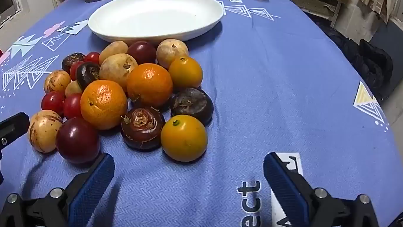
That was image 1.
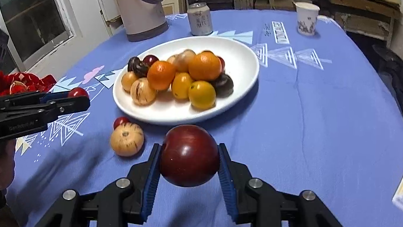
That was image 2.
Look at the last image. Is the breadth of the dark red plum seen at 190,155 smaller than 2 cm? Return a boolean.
false

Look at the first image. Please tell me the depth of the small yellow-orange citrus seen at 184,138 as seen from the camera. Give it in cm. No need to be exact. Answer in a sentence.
The camera sees the small yellow-orange citrus seen at 184,138 at a depth of 13 cm.

